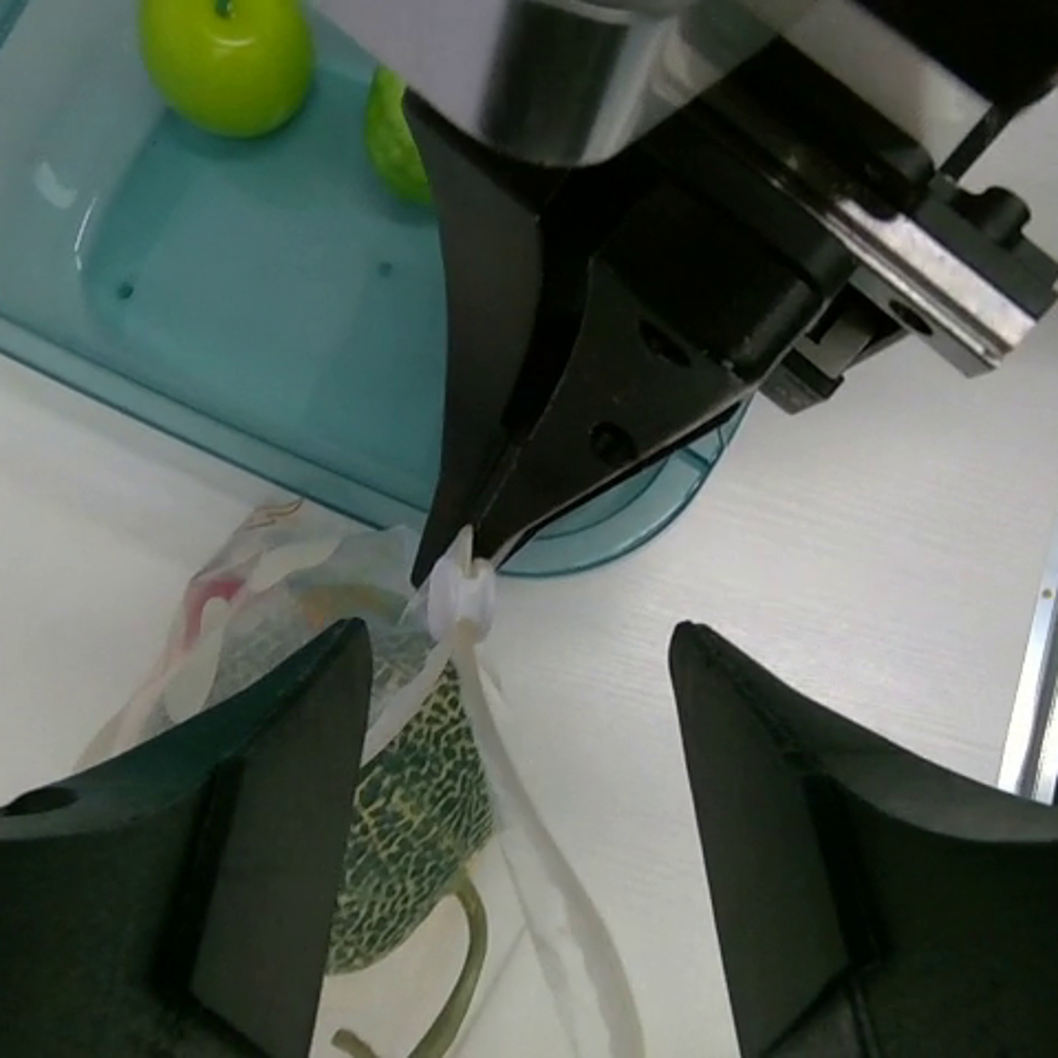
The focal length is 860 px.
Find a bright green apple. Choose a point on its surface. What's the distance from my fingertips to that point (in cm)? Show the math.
Where the fingertips would meet: pixel (527, 648), depth ≈ 14.9 cm
Bright green apple: pixel (230, 65), depth ≈ 39.1 cm
Forward = object depth − fingertip depth = 39.1 − 14.9 = 24.2 cm
Right of the fingertips ≈ -14.0 cm
Down from the fingertips ≈ -23.6 cm
Straight-line distance = √(forward² + right² + down²) = √(24.2² + (-14.0)² + (-23.6)²) = 36.6 cm
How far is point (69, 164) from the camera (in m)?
0.428
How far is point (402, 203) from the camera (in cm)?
43.9
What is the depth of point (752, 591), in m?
0.404
